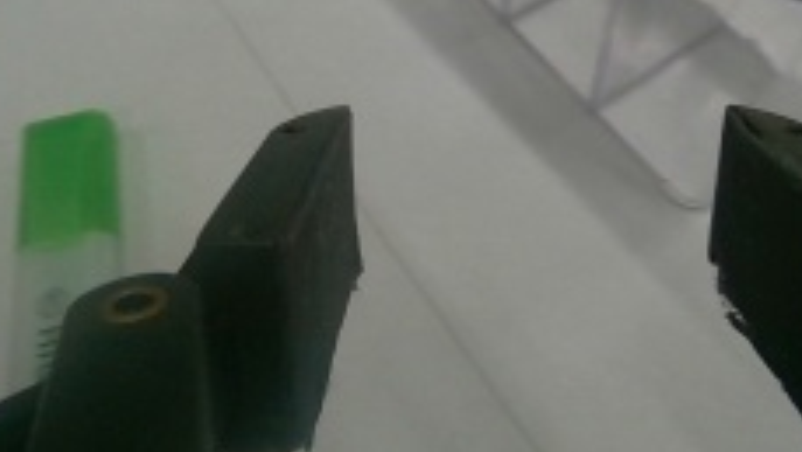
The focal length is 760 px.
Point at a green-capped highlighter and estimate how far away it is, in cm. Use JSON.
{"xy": [68, 261], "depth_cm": 18.6}
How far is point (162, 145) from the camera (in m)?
0.222
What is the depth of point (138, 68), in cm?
23.7
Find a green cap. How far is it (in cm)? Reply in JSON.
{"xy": [68, 148], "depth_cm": 20.3}
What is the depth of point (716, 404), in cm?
18.2
